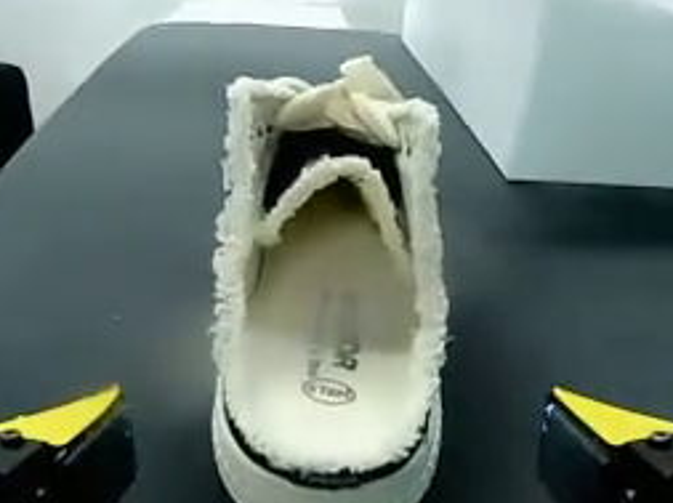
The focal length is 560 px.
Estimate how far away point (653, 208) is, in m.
0.37
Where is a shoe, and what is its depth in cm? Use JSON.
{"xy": [325, 299], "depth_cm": 19.6}
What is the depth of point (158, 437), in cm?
18.3
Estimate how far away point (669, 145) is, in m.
0.38
